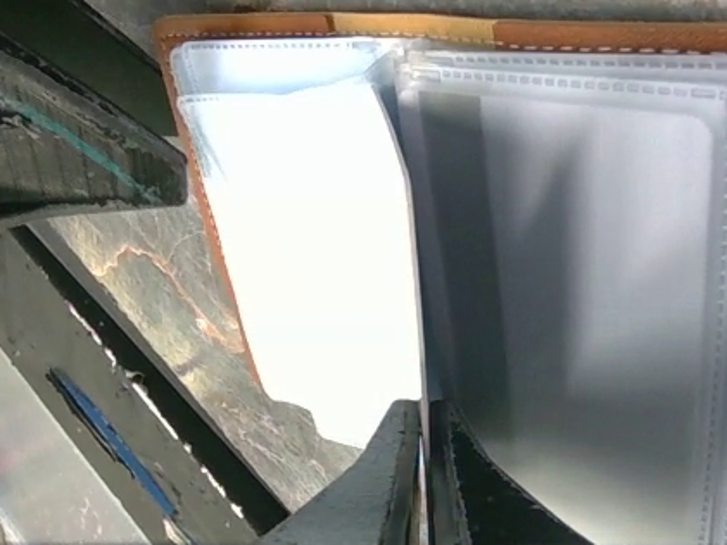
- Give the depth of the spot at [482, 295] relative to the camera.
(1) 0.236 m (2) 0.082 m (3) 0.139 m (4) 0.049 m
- 3
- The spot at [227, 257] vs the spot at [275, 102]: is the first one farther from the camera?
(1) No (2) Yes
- 2
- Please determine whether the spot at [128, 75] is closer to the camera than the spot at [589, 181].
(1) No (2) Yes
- 1
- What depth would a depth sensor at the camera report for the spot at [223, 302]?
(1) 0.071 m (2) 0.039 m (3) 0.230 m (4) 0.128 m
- 3
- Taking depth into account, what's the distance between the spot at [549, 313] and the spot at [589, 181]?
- 0.026 m
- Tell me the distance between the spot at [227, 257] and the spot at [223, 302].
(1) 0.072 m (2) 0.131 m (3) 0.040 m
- 3
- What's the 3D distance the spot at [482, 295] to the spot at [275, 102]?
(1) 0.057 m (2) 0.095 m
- 1
